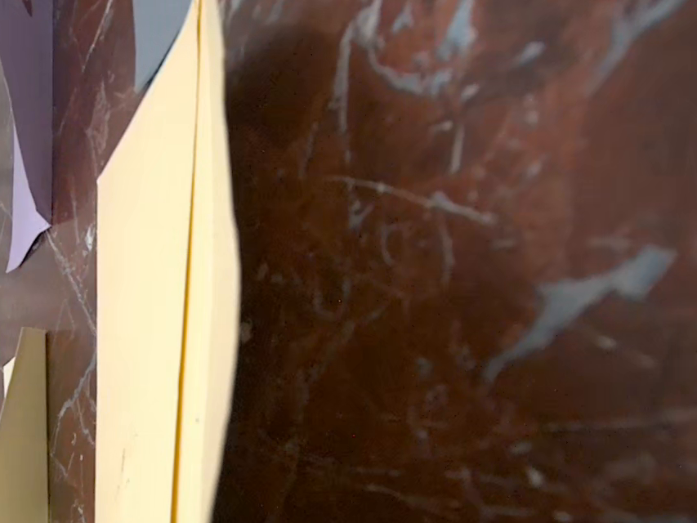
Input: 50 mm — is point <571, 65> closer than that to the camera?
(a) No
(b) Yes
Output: a
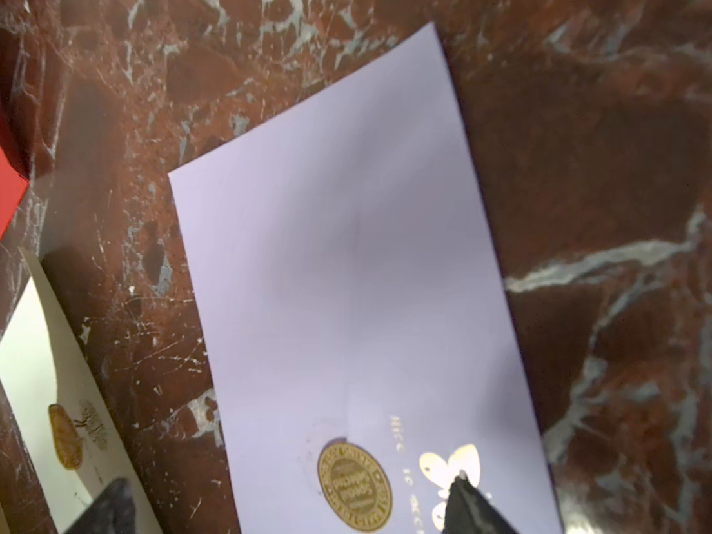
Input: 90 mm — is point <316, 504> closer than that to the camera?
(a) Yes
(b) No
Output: b
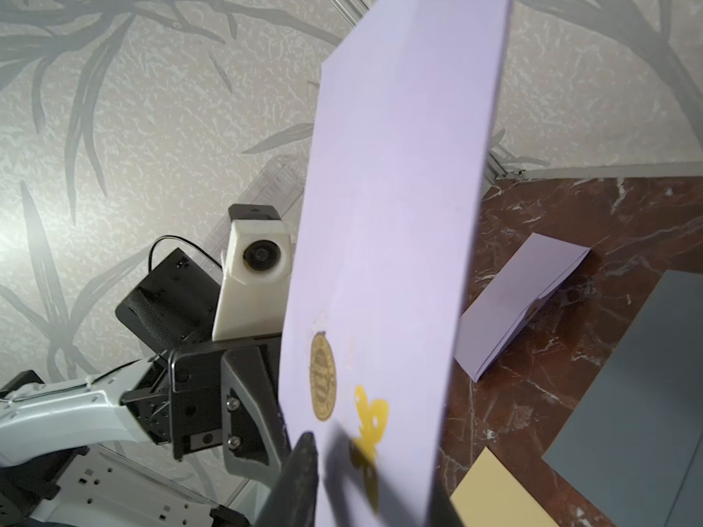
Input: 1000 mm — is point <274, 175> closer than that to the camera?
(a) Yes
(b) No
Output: a
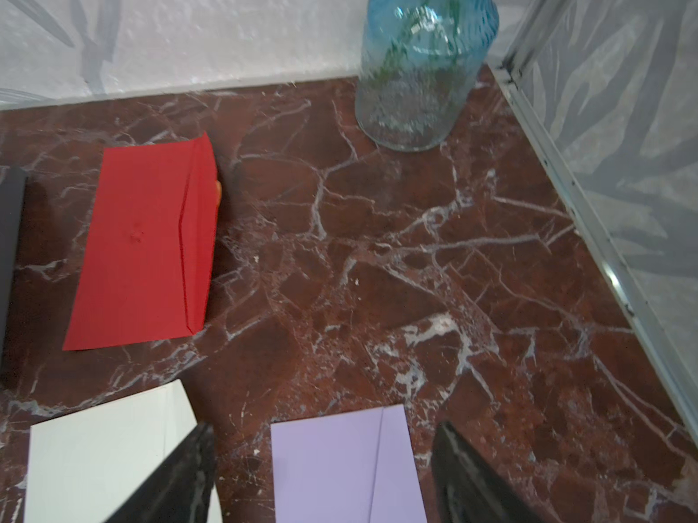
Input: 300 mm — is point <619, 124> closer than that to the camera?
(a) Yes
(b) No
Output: b
